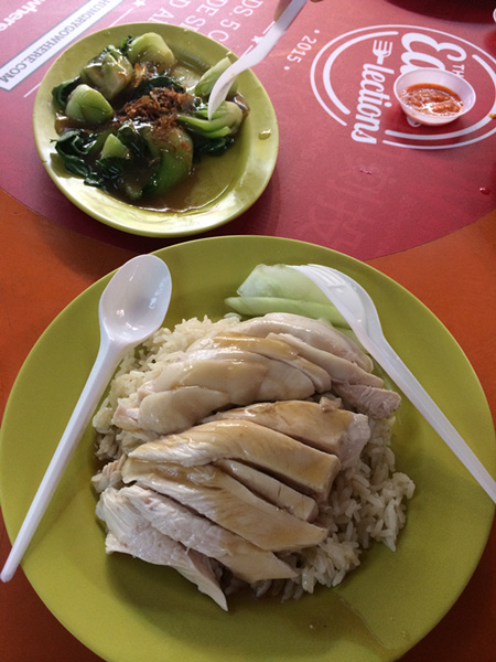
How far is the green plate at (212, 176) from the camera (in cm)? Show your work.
Edges: (33, 130), (278, 130)
True size ~ 18.2 cm
Size in the image = 278 - 33 = 245 px
Focal length ~ 570 px
Depth = focal length * true size / size in the image = 570 * 18.2 / 245 = 42.3 cm
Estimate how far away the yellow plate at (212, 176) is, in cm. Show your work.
Edges: (33, 130), (278, 130)
True size ~ 18.2 cm
Size in the image = 278 - 33 = 245 px
Depth = focal length * true size / size in the image = 570 * 18.2 / 245 = 42.3 cm
